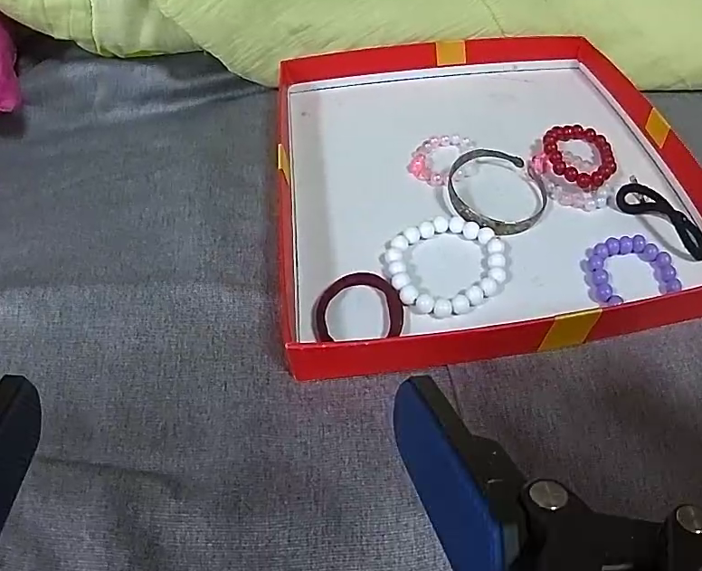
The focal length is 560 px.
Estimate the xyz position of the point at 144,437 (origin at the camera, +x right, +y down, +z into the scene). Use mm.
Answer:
(-90, 71, 232)

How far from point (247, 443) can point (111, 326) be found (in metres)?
0.10

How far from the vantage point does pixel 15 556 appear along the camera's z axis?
0.611ft

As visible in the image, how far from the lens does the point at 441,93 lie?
40.9 cm

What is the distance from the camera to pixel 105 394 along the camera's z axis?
0.25 m

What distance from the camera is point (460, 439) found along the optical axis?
0.323 ft

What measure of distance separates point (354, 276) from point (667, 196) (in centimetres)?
21.9

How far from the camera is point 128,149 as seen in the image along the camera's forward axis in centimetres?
40.6

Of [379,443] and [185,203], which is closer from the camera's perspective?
[379,443]

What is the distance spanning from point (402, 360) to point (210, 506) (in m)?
0.11

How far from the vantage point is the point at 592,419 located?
0.23m

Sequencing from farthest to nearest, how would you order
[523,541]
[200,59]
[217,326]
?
1. [200,59]
2. [217,326]
3. [523,541]

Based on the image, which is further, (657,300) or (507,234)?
(507,234)

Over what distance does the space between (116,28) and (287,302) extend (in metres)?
0.30

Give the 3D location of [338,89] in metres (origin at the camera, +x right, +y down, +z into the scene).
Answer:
(-0.006, -0.155, 0.425)

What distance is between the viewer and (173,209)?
0.34m

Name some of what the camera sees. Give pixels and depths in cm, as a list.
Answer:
- shallow red box [522, 340]: 25.2 cm

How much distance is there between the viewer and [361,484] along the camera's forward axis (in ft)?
0.72
